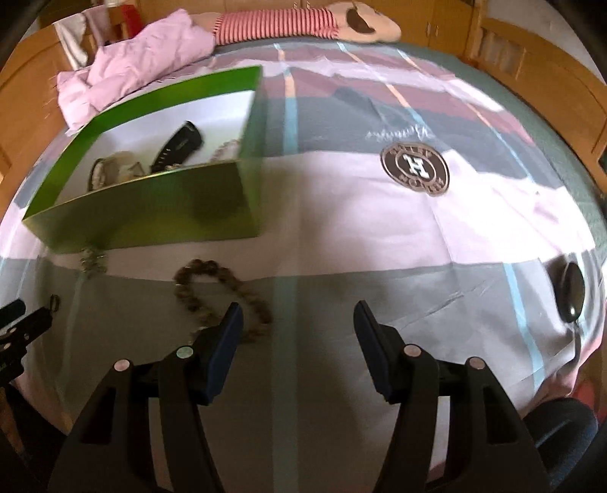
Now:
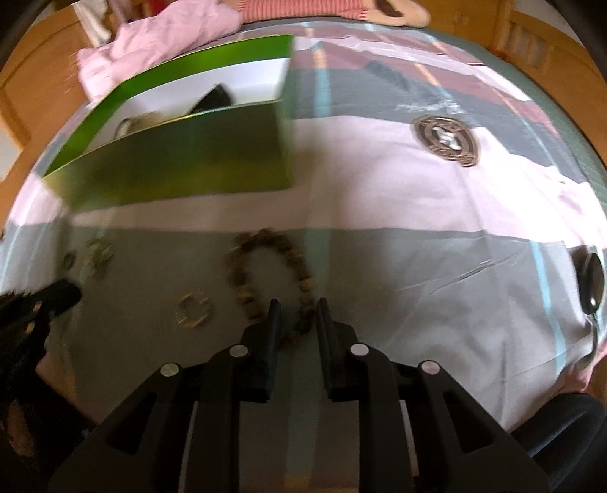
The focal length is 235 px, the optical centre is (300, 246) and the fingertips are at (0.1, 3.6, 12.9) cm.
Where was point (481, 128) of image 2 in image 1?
[451, 151]
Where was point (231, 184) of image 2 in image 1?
[202, 232]
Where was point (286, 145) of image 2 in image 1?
[251, 198]
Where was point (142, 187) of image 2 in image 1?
[118, 235]
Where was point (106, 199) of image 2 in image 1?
[84, 243]
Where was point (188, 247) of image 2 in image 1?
[164, 295]
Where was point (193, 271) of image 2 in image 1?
[171, 320]
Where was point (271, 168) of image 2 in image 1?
[240, 215]
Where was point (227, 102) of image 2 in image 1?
[196, 142]
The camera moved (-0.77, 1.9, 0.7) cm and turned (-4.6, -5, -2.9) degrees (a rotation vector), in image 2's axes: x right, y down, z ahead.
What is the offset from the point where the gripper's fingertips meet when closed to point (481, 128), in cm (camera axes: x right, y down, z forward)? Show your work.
Match in image 1: (451, 151)
Lens distortion: too large to triangulate
Depth by eye ≈ 17.5 cm
Right of the camera ≈ 20.1 cm
Down from the camera ≈ -13.2 cm
Offset = (right, down, depth) − fingertips = (20.1, -13.2, 17.5) − (0.1, 3.6, 12.9) = (20.0, -16.8, 4.6) cm
Between the fingers? no
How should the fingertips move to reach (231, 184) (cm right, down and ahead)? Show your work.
Match in image 1: (202, 232)
Lens distortion: too large to triangulate
Depth by eye ≈ 16.0 cm
Right of the camera ≈ -4.9 cm
Down from the camera ≈ -4.5 cm
Offset = (right, down, depth) − fingertips = (-4.9, -4.5, 16.0) − (0.1, 3.6, 12.9) = (-5.0, -8.1, 3.1) cm
Between the fingers? no
